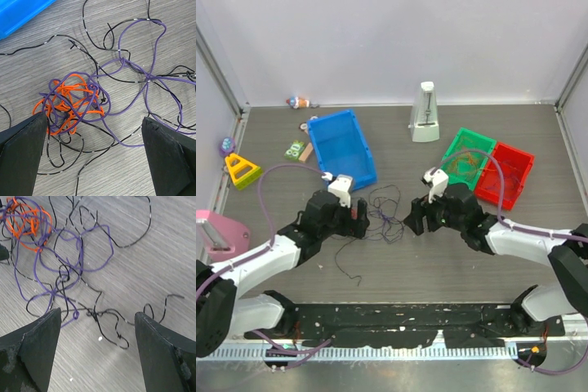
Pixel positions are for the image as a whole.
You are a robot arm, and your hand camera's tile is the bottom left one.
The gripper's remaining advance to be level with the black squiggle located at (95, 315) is 1.4 inches.
